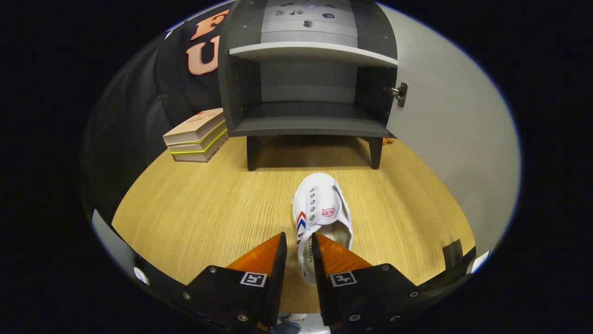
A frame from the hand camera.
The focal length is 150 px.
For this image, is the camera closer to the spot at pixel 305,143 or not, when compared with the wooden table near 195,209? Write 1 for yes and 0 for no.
0
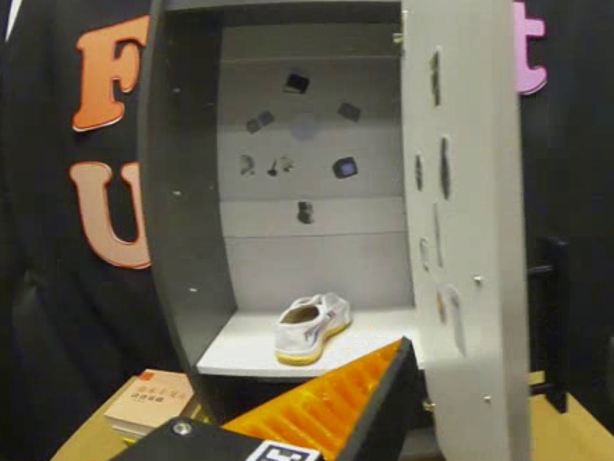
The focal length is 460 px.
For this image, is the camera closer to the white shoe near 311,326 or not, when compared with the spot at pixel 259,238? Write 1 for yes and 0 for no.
1
